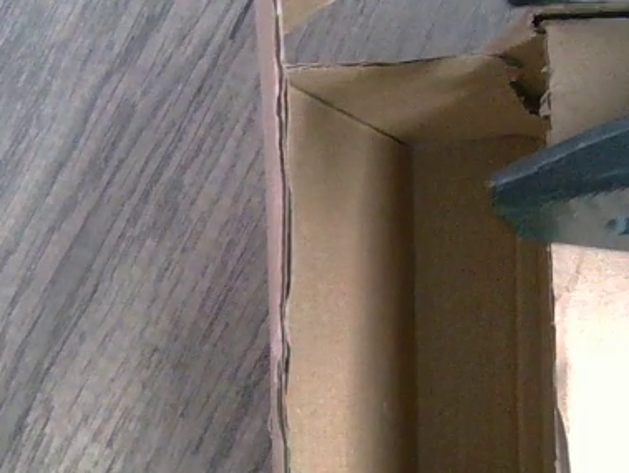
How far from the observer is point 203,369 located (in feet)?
0.71

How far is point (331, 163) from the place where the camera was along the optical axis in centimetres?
15.9

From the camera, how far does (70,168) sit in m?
0.22

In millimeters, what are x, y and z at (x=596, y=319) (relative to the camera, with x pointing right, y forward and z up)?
(49, 116, -15)

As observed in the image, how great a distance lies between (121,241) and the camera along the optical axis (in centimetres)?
22.1

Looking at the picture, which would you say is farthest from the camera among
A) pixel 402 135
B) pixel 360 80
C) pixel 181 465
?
pixel 181 465

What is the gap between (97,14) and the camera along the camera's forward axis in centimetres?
22.7

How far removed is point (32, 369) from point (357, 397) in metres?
0.12

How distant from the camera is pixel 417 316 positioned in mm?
204

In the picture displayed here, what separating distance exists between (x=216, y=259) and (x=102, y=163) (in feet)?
0.17

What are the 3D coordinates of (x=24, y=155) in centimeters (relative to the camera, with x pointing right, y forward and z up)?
(-10.2, 22.4, 2.9)

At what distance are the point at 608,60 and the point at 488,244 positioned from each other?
83 mm

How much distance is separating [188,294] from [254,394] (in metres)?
0.04

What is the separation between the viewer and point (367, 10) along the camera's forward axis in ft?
0.73

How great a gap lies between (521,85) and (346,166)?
0.04m

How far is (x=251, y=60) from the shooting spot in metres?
0.22

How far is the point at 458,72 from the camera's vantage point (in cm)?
13.9

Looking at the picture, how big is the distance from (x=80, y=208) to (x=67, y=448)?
8.4 centimetres

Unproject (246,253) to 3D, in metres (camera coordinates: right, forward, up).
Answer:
(-0.023, 0.220, -0.006)

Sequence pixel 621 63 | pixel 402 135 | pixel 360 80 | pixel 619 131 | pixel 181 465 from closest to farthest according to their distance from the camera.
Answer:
pixel 619 131 → pixel 621 63 → pixel 360 80 → pixel 402 135 → pixel 181 465

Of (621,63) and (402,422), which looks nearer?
(621,63)

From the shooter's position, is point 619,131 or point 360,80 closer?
point 619,131

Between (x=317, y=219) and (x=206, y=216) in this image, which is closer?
(x=317, y=219)
